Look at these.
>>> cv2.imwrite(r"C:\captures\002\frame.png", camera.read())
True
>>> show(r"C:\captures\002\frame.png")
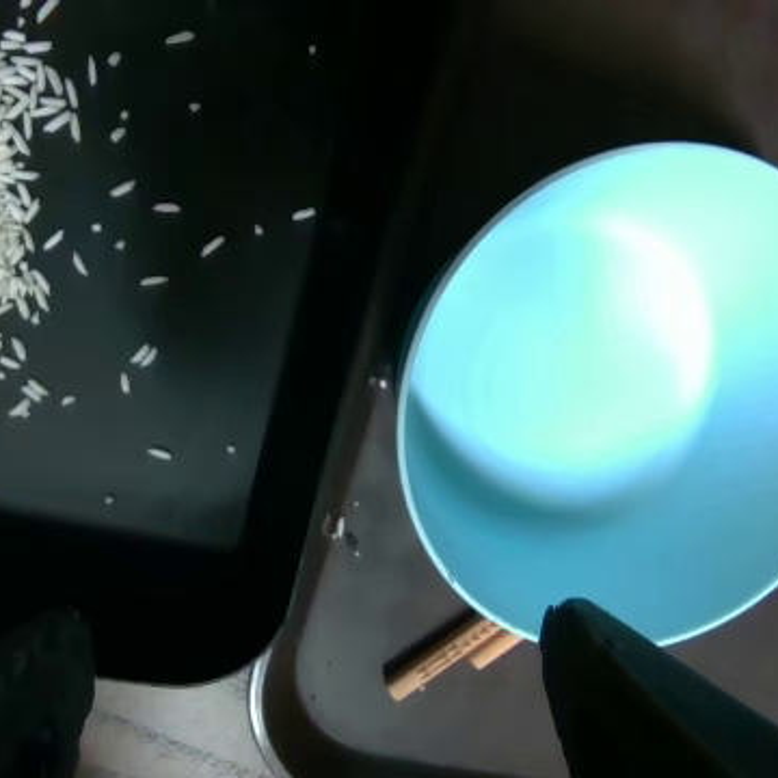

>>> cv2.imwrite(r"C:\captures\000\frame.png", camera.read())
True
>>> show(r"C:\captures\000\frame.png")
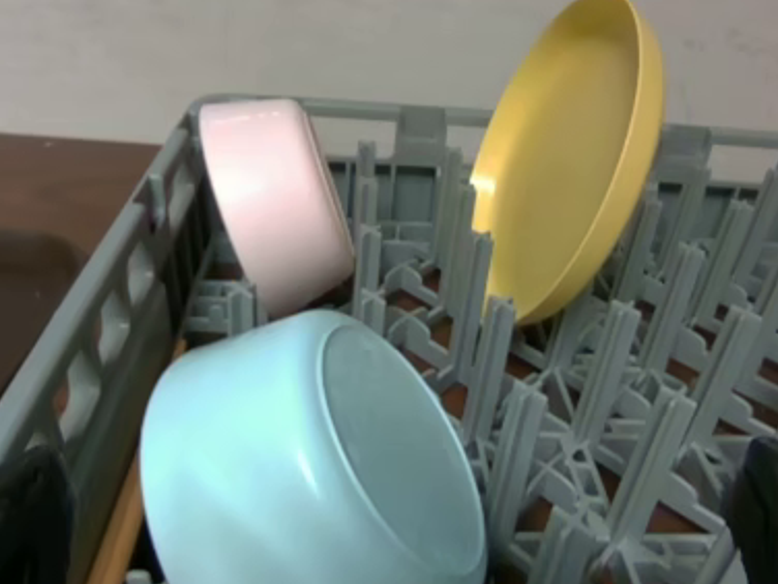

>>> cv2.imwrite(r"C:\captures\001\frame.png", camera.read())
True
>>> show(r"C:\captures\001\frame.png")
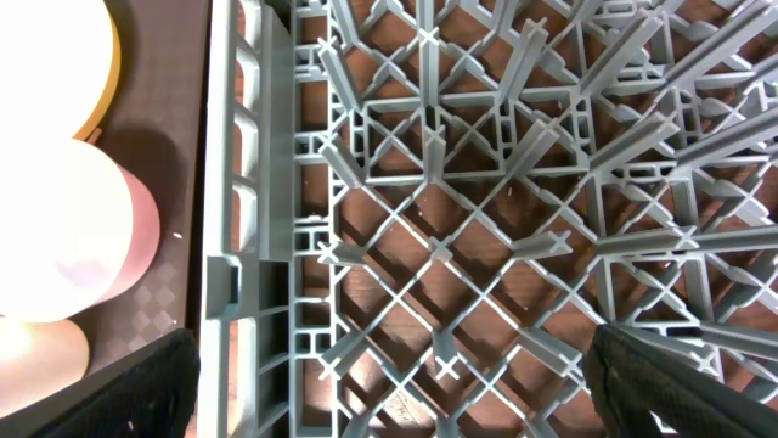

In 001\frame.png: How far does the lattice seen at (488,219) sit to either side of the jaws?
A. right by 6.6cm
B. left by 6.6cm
A.

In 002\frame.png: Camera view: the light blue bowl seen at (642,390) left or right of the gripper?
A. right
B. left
A.

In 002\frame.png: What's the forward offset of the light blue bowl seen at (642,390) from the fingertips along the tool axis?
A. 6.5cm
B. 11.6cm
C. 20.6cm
B.

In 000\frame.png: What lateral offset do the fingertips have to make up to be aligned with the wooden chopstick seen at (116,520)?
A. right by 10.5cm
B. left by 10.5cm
B.

